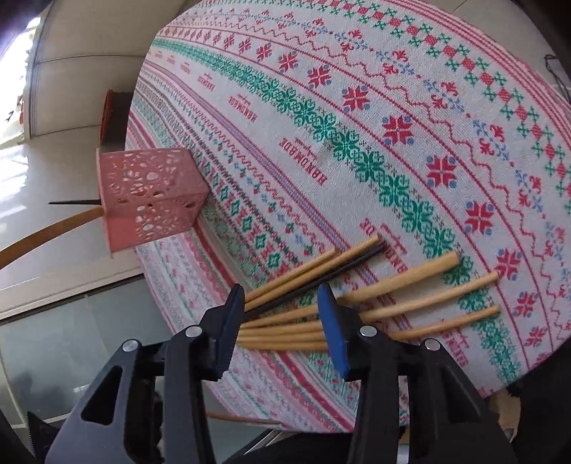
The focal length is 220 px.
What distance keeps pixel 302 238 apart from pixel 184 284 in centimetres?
22.5

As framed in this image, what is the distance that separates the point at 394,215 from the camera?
10.0cm

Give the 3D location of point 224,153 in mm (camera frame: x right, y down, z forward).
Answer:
(-48, -69, 171)

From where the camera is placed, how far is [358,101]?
95 mm

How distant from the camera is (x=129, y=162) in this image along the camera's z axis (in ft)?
0.506

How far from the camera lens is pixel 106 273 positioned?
0.428 meters

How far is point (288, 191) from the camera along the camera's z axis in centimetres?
13.8

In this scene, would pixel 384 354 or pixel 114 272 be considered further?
pixel 114 272

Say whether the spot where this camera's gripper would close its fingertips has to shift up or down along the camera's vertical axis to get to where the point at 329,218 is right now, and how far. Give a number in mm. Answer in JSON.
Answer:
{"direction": "up", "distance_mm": 46}

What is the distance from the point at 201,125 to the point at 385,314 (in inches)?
8.69

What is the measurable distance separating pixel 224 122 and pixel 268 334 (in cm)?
18.9

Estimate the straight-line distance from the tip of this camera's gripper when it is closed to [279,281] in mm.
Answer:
27

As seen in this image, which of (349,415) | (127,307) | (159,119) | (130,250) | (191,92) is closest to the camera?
(349,415)

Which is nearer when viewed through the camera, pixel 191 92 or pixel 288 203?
pixel 288 203

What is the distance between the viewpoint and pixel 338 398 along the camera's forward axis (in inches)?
5.88

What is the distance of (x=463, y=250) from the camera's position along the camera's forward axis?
0.078m

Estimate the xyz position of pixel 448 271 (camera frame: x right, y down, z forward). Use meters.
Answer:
(0.083, 0.017, 0.085)

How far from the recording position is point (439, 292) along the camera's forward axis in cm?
8.9

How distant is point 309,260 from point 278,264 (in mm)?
28

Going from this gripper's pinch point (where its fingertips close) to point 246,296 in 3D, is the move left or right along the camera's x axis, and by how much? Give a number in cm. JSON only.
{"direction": "left", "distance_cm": 3.2}

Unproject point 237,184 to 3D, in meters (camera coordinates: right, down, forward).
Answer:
(-0.035, -0.041, 0.168)

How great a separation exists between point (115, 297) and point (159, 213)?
438 millimetres

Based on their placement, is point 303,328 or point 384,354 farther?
point 303,328

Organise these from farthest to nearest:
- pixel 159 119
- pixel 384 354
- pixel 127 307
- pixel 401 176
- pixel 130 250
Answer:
pixel 130 250 > pixel 127 307 > pixel 159 119 > pixel 401 176 > pixel 384 354

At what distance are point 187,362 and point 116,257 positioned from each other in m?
0.582

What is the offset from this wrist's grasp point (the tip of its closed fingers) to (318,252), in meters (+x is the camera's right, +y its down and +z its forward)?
(0.022, -0.026, 0.005)

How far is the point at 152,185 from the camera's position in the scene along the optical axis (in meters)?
0.161
